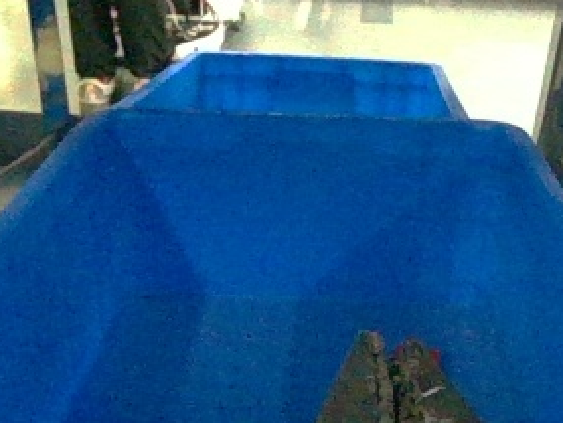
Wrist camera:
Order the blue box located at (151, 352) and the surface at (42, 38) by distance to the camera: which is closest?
blue box located at (151, 352)
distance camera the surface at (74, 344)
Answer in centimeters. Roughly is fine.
52
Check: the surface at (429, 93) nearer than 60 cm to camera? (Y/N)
N
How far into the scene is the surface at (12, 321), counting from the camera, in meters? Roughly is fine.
0.42
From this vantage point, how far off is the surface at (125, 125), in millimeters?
616
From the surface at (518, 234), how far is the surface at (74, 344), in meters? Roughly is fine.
0.31
